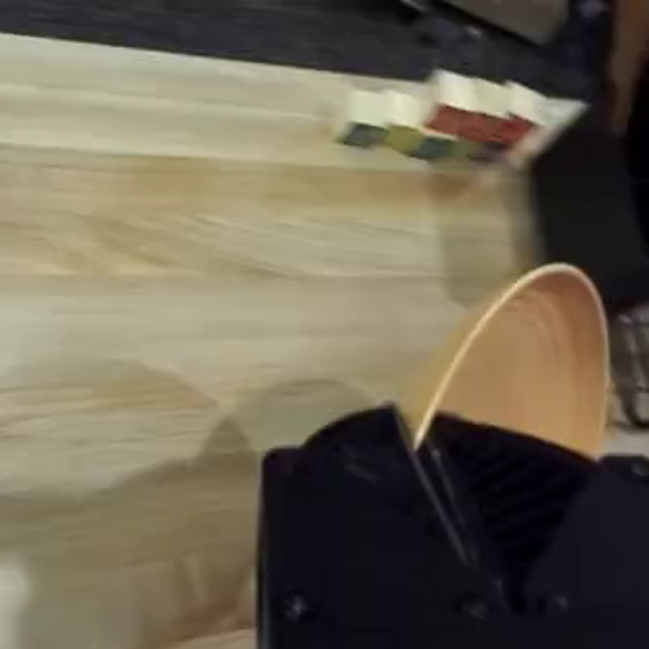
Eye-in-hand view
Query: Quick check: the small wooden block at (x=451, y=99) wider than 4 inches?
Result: no
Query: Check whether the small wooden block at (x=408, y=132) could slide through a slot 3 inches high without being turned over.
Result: yes
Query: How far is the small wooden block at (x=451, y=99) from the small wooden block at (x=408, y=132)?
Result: 1.6 inches
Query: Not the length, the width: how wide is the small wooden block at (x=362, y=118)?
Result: 1.5 inches
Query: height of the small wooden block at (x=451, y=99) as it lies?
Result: 2.4 inches
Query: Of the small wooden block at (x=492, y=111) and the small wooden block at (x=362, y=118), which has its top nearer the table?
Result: the small wooden block at (x=362, y=118)
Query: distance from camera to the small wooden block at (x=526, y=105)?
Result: 21.7 inches
